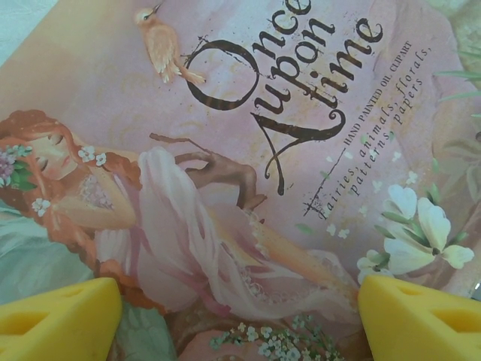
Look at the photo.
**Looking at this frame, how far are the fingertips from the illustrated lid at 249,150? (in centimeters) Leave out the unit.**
4.8

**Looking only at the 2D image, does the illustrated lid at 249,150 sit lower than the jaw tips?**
no

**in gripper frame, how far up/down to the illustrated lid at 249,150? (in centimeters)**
3.7 up

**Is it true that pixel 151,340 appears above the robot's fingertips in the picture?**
no

